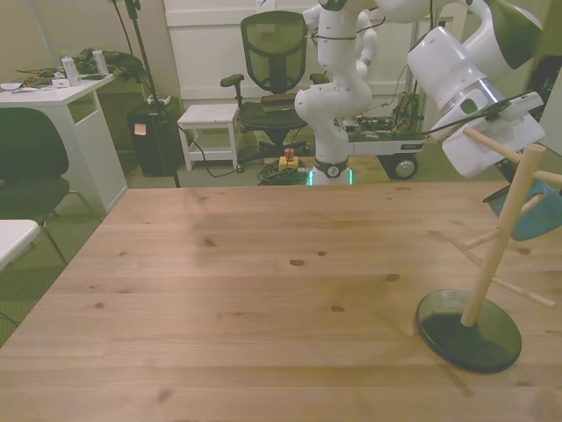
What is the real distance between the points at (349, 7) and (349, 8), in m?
0.005
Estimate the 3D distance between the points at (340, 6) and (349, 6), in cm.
2.7
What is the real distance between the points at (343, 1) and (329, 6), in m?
0.04
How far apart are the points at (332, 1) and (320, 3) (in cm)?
4.0
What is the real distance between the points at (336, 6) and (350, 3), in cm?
3.5
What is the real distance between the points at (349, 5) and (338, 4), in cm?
3.3
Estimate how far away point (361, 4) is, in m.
0.85
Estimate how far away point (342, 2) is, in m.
0.81
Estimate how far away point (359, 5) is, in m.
0.85
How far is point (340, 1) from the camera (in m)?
0.81
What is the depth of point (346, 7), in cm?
84.5
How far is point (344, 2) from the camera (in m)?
0.82
